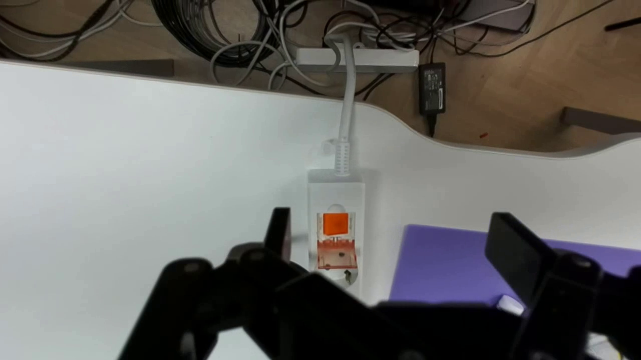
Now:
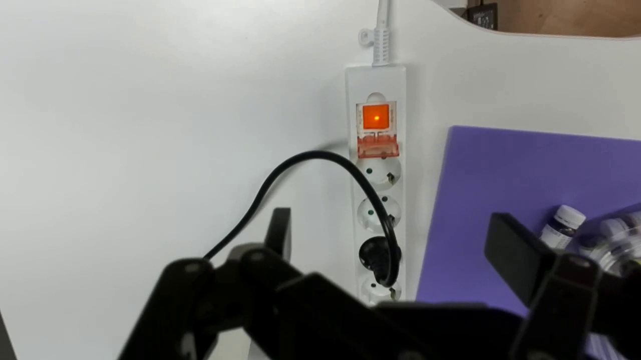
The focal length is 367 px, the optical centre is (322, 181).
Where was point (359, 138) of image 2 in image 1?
[319, 241]
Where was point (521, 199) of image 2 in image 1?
[467, 290]
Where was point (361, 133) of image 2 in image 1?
[321, 237]
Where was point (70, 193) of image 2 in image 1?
[6, 279]
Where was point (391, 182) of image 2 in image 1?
[348, 280]
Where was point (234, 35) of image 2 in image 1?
[198, 134]
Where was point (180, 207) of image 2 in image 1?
[130, 294]
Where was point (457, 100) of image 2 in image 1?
[411, 203]
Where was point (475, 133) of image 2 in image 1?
[427, 232]
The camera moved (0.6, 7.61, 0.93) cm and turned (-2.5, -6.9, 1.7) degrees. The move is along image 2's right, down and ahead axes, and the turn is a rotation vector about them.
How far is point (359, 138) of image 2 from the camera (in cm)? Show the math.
Match in image 1: (319, 241)
Lens distortion: small
With the camera's turn undone = (319, 241) rotated by (2.5, 6.9, -1.7) degrees = (365, 224)
Parallax in y = 224 − 138 = 86 px
Pixels from centre = 224 − 181 = 43 px
Depth = (focal length × move down − pixels from centre × move ahead) / parallax = (367 × 7.61 − 43 × 0.93) / 86 = (2792.87 − 39.99) / 86 = 2752.88 / 86 = 32.0 cm
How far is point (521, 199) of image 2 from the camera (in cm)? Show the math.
Match in image 1: (467, 290)
Lens distortion: small
With the camera's turn undone = (467, 290) rotated by (2.5, 6.9, -1.7) degrees = (522, 273)
Parallax in y = 273 − 199 = 74 px
Pixels from centre = 273 − 181 = 92 px
Depth = (focal length × move down − pixels from centre × move ahead) / parallax = (367 × 7.61 − 92 × 0.93) / 74 = (2792.87 − 85.56) / 74 = 2707.31 / 74 = 36.6 cm
